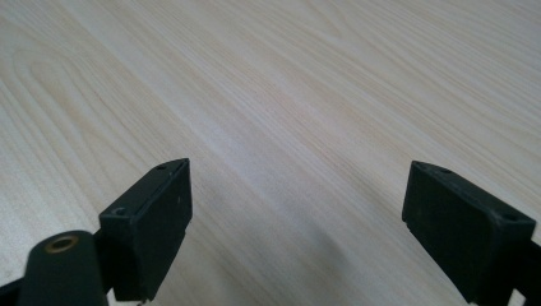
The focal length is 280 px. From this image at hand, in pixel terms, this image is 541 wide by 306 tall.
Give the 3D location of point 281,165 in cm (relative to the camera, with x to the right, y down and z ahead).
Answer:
(0.6, 0.6, 14.2)

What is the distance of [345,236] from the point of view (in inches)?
5.06

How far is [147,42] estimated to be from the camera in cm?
17.0

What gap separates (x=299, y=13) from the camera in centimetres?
20.7

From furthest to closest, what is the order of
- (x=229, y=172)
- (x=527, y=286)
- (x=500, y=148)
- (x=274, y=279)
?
(x=500, y=148)
(x=229, y=172)
(x=274, y=279)
(x=527, y=286)

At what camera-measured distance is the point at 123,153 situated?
0.133 meters

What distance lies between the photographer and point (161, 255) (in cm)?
7.3

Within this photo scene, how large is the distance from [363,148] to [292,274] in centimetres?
7.8

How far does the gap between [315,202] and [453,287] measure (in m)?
0.072

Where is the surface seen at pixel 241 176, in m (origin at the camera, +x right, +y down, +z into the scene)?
(-0.014, 0.012, 0.136)

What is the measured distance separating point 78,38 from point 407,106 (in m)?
0.206

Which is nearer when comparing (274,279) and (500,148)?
(274,279)

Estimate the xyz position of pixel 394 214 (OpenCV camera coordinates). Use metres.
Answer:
(0.062, 0.031, 0.137)

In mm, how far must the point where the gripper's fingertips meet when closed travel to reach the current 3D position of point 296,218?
30

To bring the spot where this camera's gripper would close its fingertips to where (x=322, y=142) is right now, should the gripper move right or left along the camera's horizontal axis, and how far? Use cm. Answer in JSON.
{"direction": "right", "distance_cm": 2.0}

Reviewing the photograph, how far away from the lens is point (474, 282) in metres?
0.067

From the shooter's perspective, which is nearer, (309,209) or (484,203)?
(484,203)

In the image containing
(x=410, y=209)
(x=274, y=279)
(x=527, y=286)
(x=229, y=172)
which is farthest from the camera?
(x=229, y=172)

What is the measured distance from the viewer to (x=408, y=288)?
121 millimetres

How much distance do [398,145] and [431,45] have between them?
0.108 m

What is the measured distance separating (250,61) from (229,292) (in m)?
0.130

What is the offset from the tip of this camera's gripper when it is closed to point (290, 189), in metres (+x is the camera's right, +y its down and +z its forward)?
(0.001, 0.011, 0.024)

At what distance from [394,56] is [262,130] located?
120 millimetres

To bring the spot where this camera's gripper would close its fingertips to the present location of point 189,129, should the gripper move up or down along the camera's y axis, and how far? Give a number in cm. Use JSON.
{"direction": "up", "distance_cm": 1.9}

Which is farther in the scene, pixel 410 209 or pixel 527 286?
pixel 410 209

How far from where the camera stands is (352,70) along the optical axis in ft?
0.605

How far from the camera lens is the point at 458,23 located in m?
0.233
